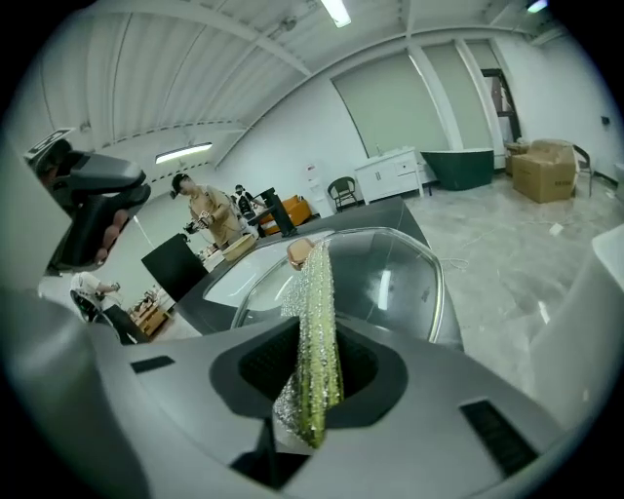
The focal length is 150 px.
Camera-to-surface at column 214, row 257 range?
3.54 meters.
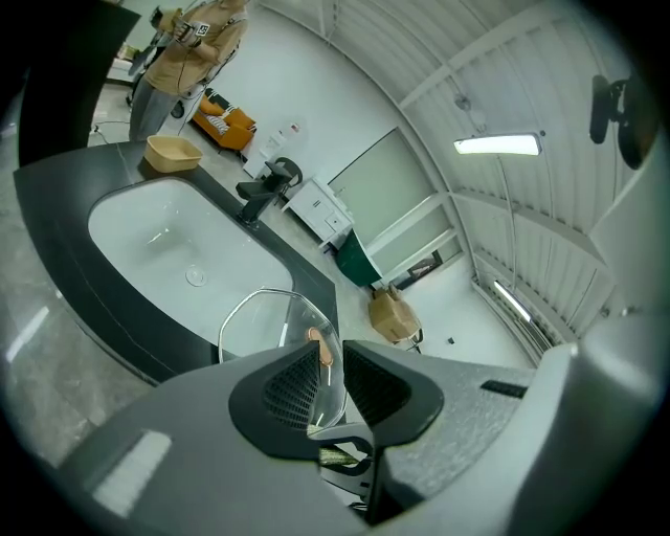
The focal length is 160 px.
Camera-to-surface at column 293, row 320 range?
0.35 meters.
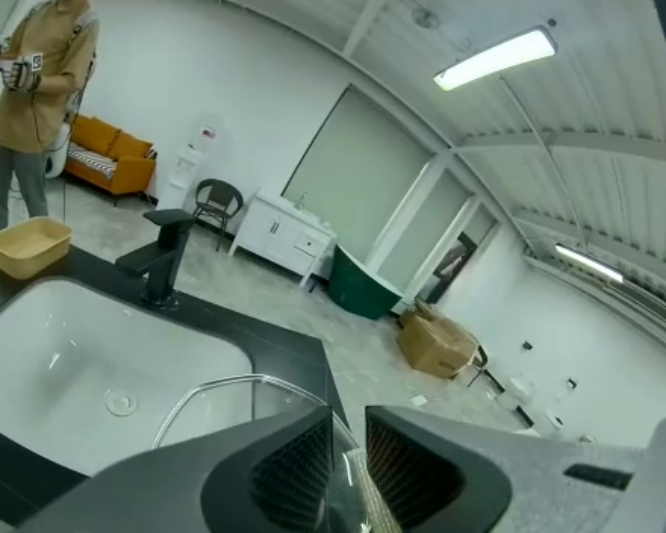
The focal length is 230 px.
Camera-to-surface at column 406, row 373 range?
2.31 meters.
